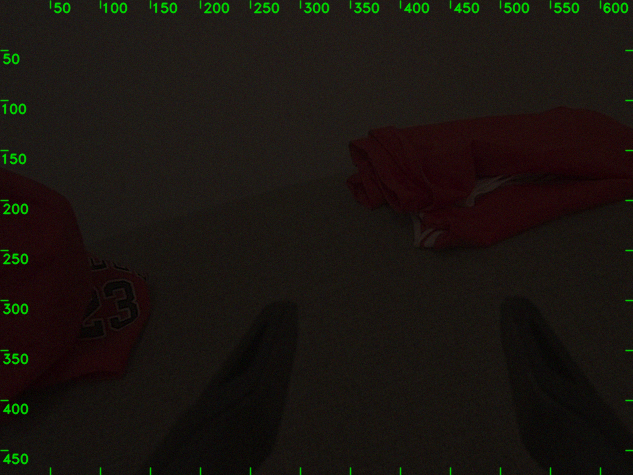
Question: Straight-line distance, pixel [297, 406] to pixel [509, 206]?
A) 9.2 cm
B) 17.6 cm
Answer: B

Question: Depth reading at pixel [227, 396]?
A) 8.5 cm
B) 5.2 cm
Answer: A

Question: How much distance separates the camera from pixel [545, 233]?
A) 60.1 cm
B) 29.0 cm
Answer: B

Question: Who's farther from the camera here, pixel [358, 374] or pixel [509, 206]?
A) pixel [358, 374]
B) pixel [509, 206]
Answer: B

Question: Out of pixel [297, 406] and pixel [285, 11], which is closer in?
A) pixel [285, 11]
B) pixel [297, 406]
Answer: B

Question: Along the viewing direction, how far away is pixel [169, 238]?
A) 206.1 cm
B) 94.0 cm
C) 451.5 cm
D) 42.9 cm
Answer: D

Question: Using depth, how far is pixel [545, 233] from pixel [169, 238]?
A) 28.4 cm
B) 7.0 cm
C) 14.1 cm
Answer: A

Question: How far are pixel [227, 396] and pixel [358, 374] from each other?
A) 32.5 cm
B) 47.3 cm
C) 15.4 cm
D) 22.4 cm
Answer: C

